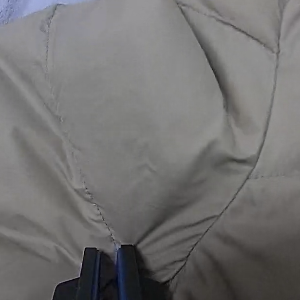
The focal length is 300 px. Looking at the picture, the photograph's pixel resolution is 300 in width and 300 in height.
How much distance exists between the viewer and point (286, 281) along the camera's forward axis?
79mm

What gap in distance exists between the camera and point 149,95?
10.8cm

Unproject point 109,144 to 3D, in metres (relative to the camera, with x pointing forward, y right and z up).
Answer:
(0.110, -0.015, 0.002)

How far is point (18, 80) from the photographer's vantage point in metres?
0.13

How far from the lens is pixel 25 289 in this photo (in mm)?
104

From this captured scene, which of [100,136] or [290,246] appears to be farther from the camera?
[100,136]

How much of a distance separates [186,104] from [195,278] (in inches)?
2.40

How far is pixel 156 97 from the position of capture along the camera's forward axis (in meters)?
0.11

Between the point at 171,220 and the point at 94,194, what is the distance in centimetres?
3.1

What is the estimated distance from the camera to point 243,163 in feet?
0.32

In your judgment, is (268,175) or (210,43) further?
(210,43)

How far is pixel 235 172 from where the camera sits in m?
0.10

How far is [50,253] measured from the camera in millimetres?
108

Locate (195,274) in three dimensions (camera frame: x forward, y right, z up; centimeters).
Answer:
(9.6, 1.7, -4.2)

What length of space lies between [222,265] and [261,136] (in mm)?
45

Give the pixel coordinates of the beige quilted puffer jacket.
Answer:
(211, 104)

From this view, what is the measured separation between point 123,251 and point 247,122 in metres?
0.06
